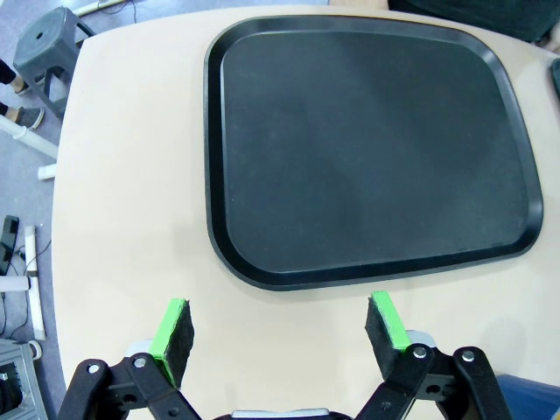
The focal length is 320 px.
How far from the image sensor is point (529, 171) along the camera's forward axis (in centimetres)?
27.0

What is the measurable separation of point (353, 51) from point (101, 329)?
0.36 m

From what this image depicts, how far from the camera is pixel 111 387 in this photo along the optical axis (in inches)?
3.30

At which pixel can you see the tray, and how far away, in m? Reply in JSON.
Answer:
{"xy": [367, 149], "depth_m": 0.271}

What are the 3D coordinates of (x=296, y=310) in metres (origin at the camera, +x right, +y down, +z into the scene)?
(0.014, 0.079, 0.254)

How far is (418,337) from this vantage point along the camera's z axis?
101 mm

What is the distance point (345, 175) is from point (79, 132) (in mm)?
269

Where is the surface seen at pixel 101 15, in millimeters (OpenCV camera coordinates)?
(-963, -1083, 1281)

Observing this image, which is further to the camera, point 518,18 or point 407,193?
point 518,18

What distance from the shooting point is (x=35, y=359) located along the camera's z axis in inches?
38.37

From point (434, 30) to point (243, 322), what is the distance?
0.37m

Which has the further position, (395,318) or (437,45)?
(437,45)

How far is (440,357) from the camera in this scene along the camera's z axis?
9.3cm

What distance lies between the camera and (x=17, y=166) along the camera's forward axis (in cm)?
111.8

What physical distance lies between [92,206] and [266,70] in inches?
8.27

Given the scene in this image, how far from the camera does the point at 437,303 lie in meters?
0.26

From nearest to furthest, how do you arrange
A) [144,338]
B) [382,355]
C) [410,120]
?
[382,355] < [144,338] < [410,120]

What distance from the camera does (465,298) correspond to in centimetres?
25.6
